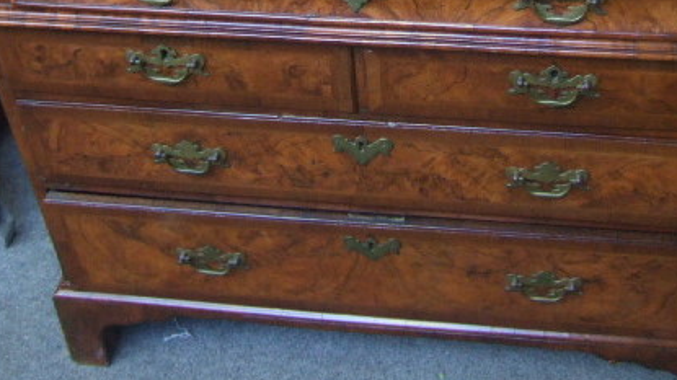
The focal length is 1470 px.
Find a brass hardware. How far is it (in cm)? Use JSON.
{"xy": [553, 87], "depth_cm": 160.2}
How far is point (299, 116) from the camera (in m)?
1.69
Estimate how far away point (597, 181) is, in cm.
167.9
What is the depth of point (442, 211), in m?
1.75
